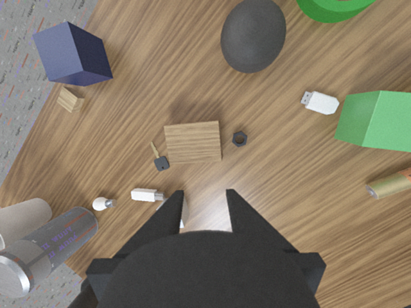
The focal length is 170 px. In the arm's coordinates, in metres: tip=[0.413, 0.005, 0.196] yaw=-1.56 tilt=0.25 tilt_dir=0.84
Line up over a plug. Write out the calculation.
Plug: pixel (320, 102)
Where the gripper would land: (220, 153)
Offset right in the picture: about 0.120 m
Offset up in the picture: about 0.061 m
Picture right, in the arm's axes = (cos(yaw), sin(yaw)) = (cos(-1.56), sin(-1.56)) = (0.011, -1.000)
Picture up, in the arm's axes = (-sin(yaw), cos(yaw)) = (1.000, 0.011)
Move = offset right * picture right + offset up * picture up = 0.120 * (0.011, -1.000) + 0.061 * (1.000, 0.011) = (0.062, -0.119) m
Target = tip + move = (0.413, 0.005) + (0.062, -0.119) = (0.475, -0.114) m
Length of the move = sqrt(0.062^2 + (-0.119)^2) = 0.134 m
Lined up already (within 0.02 m)? 0.134 >= 0.02, so no
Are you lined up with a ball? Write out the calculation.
Ball: pixel (253, 35)
Where the gripper would land: (220, 153)
Offset right in the picture: about 0.034 m
Offset up in the picture: about 0.119 m
Picture right, in the arm's axes = (cos(yaw), sin(yaw)) = (cos(-1.56), sin(-1.56)) = (0.011, -1.000)
Picture up, in the arm's axes = (-sin(yaw), cos(yaw)) = (1.000, 0.011)
Move = offset right * picture right + offset up * picture up = 0.034 * (0.011, -1.000) + 0.119 * (1.000, 0.011) = (0.119, -0.033) m
Target = tip + move = (0.413, 0.005) + (0.119, -0.033) = (0.532, -0.028) m
Length of the move = sqrt(0.119^2 + (-0.033)^2) = 0.123 m
Lined up (within 0.02 m)? 0.123 >= 0.02, so no
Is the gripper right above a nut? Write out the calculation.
Nut: pixel (241, 143)
Where the gripper would land: (220, 153)
Offset right in the picture: about 0.028 m
Offset up in the picture: about 0.010 m
Picture right, in the arm's axes = (cos(yaw), sin(yaw)) = (cos(-1.56), sin(-1.56)) = (0.011, -1.000)
Picture up, in the arm's axes = (-sin(yaw), cos(yaw)) = (1.000, 0.011)
Move = offset right * picture right + offset up * picture up = 0.028 * (0.011, -1.000) + 0.010 * (1.000, 0.011) = (0.010, -0.028) m
Target = tip + move = (0.413, 0.005) + (0.010, -0.028) = (0.423, -0.023) m
Length of the move = sqrt(0.010^2 + (-0.028)^2) = 0.030 m
Lined up (within 0.02 m)? 0.030 >= 0.02, so no
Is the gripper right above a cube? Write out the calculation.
Cube: pixel (72, 55)
Where the gripper would land: (220, 153)
Offset right in the picture: about -0.170 m
Offset up in the picture: about 0.121 m
Picture right, in the arm's axes = (cos(yaw), sin(yaw)) = (cos(-1.56), sin(-1.56)) = (0.011, -1.000)
Picture up, in the arm's axes = (-sin(yaw), cos(yaw)) = (1.000, 0.011)
Move = offset right * picture right + offset up * picture up = -0.170 * (0.011, -1.000) + 0.121 * (1.000, 0.011) = (0.119, 0.171) m
Target = tip + move = (0.413, 0.005) + (0.119, 0.171) = (0.532, 0.176) m
Length of the move = sqrt(0.119^2 + 0.171^2) = 0.208 m
Lined up (within 0.02 m)? 0.208 >= 0.02, so no
